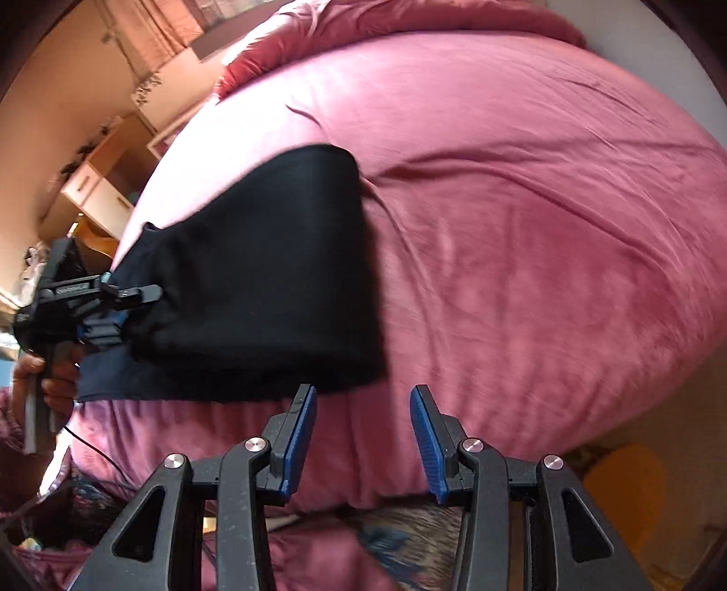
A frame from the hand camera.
Operator: hey which is further back, point column 350, row 408 or point column 380, row 203
Robot: point column 380, row 203
Operator: Between point column 156, row 402 and point column 495, row 367, which is nearer the lens?
Robot: It looks like point column 495, row 367 is nearer.
Operator: Under 20 inches from the camera, point column 543, row 139? Return a boolean.
Robot: true
Operator: How far back from the lens is point column 381, row 418? [inches]
Robot: That's 6 inches.
Operator: Is point column 301, row 334 in excess of 3 inches from the lens? Return a boolean.
Robot: true
Operator: Measure point column 543, row 139 to point column 380, row 203, straight line. [inches]
Robot: About 8 inches, straight-line.
Operator: Point column 350, row 408 from point column 301, row 334, distance? [inches]
Robot: It comes to 2 inches.
